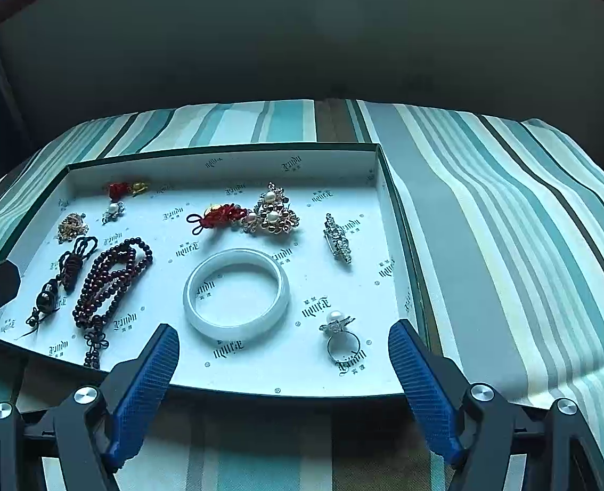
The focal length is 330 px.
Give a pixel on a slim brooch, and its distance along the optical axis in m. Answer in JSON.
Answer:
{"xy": [337, 236], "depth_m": 0.229}

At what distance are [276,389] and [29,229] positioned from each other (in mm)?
273

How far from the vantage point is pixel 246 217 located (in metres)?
0.25

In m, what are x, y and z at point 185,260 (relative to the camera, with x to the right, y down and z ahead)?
(-0.086, 0.011, 0.231)

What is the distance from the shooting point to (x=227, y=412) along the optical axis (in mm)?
156

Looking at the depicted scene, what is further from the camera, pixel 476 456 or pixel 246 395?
pixel 246 395

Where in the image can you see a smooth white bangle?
(236, 302)

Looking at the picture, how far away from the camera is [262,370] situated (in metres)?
0.17

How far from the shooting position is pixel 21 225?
0.22 meters

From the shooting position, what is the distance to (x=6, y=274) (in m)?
0.10

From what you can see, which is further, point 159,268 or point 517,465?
point 159,268

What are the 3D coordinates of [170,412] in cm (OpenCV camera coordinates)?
(-7.3, 9.4, 15.5)

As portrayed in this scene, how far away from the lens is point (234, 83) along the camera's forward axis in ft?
2.16

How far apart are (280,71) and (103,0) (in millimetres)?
460

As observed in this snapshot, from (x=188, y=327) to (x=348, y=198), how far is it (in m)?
0.16

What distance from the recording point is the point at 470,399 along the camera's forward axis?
71 millimetres

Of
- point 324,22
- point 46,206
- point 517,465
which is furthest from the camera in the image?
point 324,22

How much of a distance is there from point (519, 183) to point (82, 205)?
18.66 inches

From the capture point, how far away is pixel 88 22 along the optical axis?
0.50m

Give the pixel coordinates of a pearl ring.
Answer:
(342, 336)
